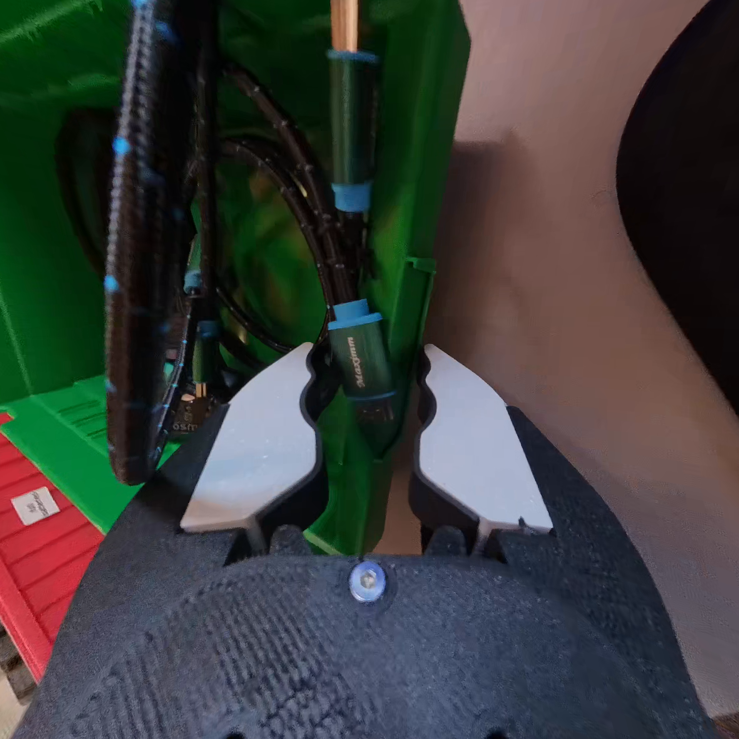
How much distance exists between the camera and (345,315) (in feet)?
0.341

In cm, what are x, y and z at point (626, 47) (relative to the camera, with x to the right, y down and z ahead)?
(7.8, -9.8, 9.5)

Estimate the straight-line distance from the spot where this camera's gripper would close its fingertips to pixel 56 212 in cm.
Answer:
26.8

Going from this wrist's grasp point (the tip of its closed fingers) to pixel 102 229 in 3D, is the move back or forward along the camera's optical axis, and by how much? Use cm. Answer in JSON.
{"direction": "forward", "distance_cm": 8.4}

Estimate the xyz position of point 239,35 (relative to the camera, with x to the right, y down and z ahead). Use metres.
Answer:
(-0.038, -0.099, 0.092)

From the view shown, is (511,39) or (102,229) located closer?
(511,39)

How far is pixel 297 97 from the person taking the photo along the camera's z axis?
120 mm

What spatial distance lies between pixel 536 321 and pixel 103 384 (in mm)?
343

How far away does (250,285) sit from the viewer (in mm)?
189

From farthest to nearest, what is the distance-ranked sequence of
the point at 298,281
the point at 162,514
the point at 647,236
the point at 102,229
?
the point at 102,229, the point at 298,281, the point at 647,236, the point at 162,514

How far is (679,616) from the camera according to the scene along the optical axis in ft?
0.422

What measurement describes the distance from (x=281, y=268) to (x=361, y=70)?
0.370 feet

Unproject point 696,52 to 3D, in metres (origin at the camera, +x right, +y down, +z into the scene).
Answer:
(0.083, -0.080, 0.078)

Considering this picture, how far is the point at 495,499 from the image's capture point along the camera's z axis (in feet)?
0.219

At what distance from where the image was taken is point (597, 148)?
0.341ft

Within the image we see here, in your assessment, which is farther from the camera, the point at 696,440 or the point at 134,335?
the point at 696,440

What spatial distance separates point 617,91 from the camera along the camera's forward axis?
0.322ft

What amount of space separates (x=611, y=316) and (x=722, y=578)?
0.108m

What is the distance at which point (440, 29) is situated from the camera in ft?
0.243

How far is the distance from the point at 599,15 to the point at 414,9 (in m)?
0.068

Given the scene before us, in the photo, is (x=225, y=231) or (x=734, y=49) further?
(x=225, y=231)

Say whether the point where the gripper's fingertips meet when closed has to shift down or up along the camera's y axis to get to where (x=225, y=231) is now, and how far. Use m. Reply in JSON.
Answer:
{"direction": "up", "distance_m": 0.073}

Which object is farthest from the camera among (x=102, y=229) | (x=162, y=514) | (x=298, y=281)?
(x=102, y=229)

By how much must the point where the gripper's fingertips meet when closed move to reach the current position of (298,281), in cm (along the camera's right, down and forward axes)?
(-3.9, -3.9, 2.6)

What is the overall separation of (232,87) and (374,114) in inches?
2.77

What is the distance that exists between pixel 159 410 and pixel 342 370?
0.056 m

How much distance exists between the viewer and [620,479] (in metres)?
0.126
